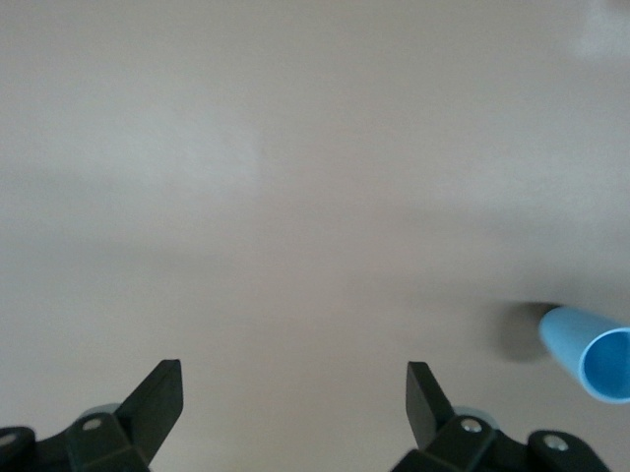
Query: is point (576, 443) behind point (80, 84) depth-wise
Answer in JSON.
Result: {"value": false}
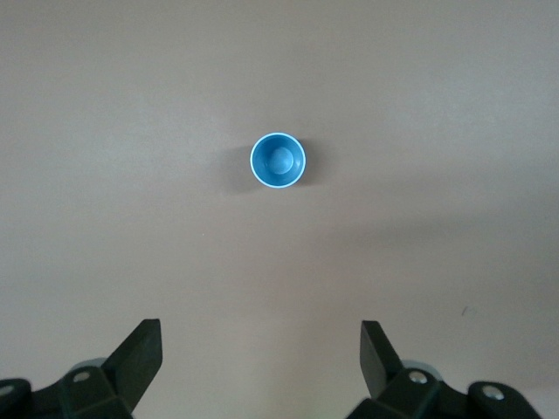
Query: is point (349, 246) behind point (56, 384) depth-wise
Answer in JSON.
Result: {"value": true}
